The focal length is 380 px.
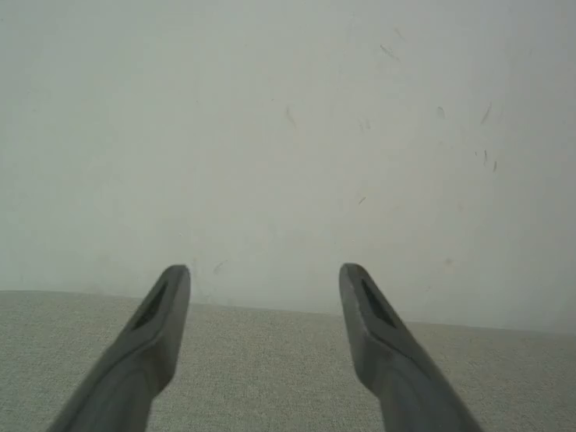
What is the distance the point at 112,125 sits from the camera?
20.46 inches

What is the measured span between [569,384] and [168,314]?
1.457 feet

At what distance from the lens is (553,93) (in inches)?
20.48

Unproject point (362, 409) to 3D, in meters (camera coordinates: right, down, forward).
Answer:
(0.060, 0.156, 0.308)

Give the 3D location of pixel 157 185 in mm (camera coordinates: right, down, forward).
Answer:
(-186, -43, 548)

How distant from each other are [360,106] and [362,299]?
0.468 meters

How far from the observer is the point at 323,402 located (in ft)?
1.016

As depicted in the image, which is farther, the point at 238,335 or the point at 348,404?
the point at 238,335

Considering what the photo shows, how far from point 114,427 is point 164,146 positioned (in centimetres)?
50.5

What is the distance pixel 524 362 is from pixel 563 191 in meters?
0.291

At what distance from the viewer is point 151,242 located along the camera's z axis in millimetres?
577

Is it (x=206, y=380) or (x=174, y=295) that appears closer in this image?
(x=174, y=295)

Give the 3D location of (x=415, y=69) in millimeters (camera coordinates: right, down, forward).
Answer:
(165, -192, 506)

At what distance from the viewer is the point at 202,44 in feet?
1.606

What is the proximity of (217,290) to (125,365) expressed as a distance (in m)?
0.543

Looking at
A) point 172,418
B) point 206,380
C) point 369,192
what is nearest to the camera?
point 172,418

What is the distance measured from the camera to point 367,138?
0.533 meters

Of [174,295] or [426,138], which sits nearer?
[174,295]

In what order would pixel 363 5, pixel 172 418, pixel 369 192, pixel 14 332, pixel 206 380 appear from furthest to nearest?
pixel 369 192
pixel 363 5
pixel 14 332
pixel 206 380
pixel 172 418

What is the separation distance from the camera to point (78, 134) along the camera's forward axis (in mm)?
522

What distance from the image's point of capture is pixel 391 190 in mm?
559

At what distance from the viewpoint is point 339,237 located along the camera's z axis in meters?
0.580

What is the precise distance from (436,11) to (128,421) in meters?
0.553
